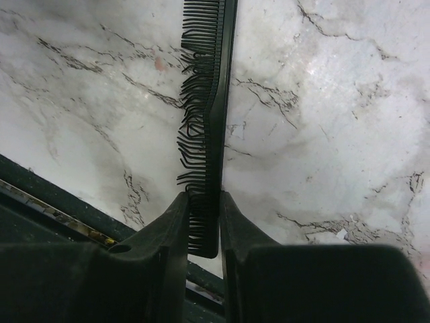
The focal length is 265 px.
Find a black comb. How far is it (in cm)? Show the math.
Location: (211, 101)
Edges: (180, 126), (225, 129)
Span in the image = √((225 − 180)² + (129 − 126)²) = 45 px
Actual span ≈ 2.3 cm
Depth = focal length × actual span / span in the image = 265 × 2.3 / 45 = 13.5 cm
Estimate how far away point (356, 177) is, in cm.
14.8
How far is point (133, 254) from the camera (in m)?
0.067
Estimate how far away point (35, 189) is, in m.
0.167
